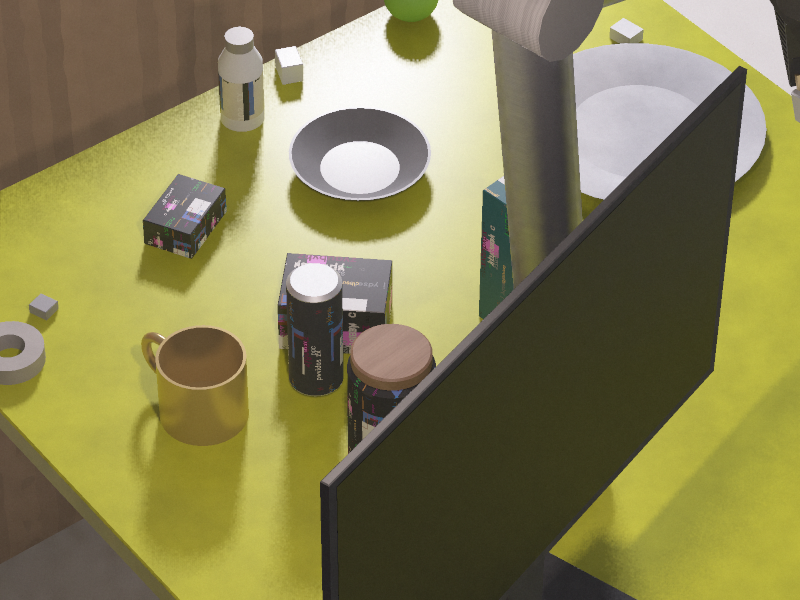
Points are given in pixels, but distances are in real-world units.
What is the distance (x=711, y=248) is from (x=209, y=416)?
524 mm

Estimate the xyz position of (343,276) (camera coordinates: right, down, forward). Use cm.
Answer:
(-5.5, -2.3, 288.8)

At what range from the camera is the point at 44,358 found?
9.456 ft

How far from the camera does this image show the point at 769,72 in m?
4.676

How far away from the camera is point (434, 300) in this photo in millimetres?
2951

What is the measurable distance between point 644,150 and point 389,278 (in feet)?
1.225

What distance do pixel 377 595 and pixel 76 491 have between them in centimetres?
57.5

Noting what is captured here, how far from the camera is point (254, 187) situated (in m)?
3.071

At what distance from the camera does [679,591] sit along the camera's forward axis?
8.795ft

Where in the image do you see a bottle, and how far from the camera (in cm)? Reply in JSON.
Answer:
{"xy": [241, 82], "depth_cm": 308.8}

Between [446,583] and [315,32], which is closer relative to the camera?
[446,583]

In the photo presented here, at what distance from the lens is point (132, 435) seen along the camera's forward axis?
2.817m

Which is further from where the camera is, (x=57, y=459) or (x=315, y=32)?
(x=315, y=32)

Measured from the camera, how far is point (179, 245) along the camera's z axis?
9.799 ft

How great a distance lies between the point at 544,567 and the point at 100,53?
42.84 inches

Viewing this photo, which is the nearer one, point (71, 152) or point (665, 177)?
point (665, 177)

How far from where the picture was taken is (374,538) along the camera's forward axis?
2.219 meters

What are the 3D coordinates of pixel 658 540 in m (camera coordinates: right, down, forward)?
(0.238, 0.221, 2.725)
